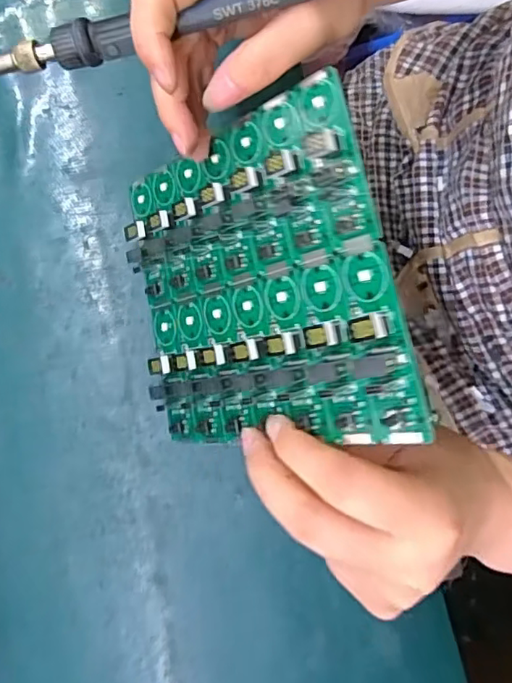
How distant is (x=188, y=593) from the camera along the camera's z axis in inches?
12.47

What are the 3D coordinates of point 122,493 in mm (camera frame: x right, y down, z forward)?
(-66, 68, 315)

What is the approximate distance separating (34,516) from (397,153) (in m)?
0.323

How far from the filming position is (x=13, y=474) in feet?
1.028

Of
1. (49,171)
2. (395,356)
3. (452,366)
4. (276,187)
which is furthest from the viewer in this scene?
(452,366)

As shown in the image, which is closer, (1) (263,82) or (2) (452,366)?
(1) (263,82)

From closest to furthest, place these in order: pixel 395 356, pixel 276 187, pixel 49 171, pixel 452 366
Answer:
pixel 395 356, pixel 276 187, pixel 49 171, pixel 452 366

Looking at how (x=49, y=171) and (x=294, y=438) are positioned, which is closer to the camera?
(x=294, y=438)

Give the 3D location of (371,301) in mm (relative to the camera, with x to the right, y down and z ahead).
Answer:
(42, -17, 205)

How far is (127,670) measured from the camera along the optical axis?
32.0cm

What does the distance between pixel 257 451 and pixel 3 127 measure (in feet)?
0.730

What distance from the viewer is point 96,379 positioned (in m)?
0.312

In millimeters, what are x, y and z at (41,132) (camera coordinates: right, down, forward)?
(-122, -120, 301)

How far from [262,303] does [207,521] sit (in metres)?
0.123

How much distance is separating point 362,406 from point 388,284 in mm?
46

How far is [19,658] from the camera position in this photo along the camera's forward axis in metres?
0.321

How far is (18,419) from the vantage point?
31.2cm

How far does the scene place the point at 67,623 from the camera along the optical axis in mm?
320

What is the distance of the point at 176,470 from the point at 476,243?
222 mm

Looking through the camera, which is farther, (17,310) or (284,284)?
(17,310)

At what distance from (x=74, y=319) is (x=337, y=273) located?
0.525ft

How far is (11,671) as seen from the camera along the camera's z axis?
0.322 meters

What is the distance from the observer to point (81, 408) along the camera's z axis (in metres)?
0.312
